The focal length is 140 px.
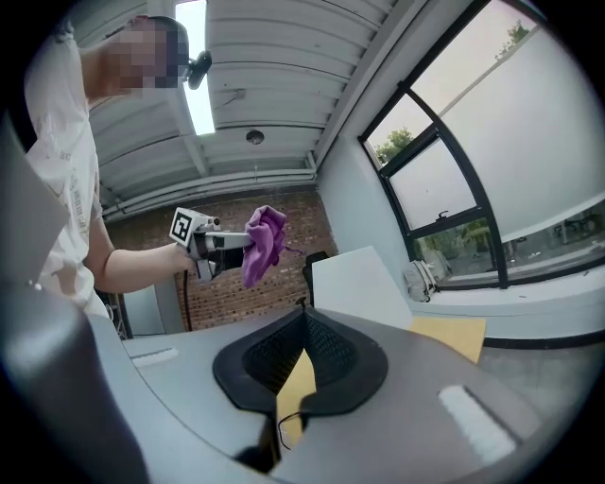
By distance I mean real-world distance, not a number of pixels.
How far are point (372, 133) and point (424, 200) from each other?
1.147 metres

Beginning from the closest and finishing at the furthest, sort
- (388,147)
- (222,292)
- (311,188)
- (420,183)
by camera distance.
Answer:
(420,183) → (388,147) → (222,292) → (311,188)

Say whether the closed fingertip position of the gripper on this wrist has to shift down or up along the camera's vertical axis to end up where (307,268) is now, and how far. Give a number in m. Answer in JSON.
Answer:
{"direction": "down", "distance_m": 0.401}

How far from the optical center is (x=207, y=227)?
27.1 cm

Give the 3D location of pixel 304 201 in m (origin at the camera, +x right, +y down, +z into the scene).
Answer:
(-0.004, -0.631, 2.541)

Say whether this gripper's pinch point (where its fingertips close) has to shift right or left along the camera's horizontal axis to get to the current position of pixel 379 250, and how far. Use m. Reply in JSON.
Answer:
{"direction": "right", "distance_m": 0.888}

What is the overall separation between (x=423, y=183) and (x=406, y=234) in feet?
1.955

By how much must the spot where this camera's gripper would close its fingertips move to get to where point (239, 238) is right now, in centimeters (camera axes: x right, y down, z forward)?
(-11.6, -4.9, 14.8)

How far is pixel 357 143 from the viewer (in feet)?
5.698

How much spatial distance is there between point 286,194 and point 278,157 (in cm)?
65.8

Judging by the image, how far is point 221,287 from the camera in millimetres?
1817

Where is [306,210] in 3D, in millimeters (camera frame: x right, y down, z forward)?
(30, -468, 2504)

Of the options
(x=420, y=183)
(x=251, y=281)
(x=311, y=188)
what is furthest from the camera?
(x=311, y=188)

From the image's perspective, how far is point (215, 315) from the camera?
1684mm

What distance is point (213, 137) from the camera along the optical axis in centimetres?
145.8

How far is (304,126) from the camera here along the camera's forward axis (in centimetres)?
175.6

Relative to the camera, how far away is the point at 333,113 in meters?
1.560

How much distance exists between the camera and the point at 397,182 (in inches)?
57.60

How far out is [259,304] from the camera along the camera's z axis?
1.908 metres

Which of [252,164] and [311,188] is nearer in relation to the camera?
[252,164]

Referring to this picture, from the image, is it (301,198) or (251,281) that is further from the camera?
(301,198)

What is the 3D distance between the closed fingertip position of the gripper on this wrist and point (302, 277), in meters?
2.168

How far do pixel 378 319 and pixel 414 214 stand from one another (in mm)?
1633

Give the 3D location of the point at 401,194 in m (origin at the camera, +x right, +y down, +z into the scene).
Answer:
(1.125, -0.496, 1.455)

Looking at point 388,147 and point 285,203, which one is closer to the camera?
point 388,147

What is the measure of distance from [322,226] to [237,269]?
156.1 centimetres

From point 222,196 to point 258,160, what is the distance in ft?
2.802
